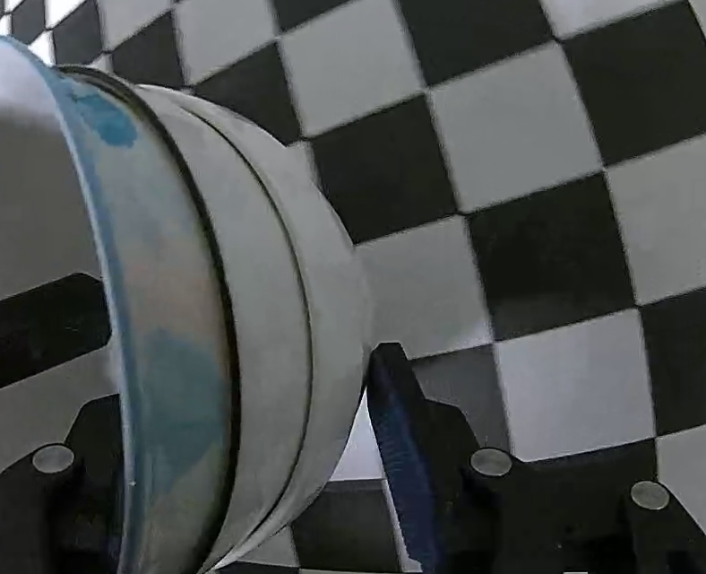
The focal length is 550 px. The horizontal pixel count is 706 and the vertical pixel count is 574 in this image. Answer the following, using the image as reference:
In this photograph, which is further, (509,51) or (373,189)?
(373,189)

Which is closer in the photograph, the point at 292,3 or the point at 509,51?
the point at 509,51

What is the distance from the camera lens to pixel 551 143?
13.0 cm

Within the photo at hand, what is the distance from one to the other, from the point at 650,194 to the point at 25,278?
6.67 inches

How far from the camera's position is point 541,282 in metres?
0.14

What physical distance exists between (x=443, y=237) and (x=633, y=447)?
0.257 feet

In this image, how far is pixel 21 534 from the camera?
58mm

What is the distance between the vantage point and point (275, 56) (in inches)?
6.34

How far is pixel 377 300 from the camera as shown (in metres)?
0.15

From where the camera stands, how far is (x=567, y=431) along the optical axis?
0.447ft

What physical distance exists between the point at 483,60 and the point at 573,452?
106mm

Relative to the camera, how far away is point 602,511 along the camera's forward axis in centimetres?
7.6

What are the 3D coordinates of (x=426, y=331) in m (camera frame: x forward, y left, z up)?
(0.151, -0.020, -0.012)

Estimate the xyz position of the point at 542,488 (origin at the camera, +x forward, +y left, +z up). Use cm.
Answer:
(7.8, -3.0, -3.1)

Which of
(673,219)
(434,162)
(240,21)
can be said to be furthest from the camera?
(240,21)

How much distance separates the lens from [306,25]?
0.15m

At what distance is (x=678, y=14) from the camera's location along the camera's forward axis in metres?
0.11

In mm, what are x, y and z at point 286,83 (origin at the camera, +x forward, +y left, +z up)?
(160, 20, 62)

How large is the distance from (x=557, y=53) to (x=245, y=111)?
98 millimetres

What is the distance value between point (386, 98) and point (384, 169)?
0.02 meters

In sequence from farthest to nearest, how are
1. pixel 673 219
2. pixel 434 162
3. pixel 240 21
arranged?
pixel 240 21, pixel 434 162, pixel 673 219

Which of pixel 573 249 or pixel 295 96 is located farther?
pixel 295 96

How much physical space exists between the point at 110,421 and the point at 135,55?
15.5 cm
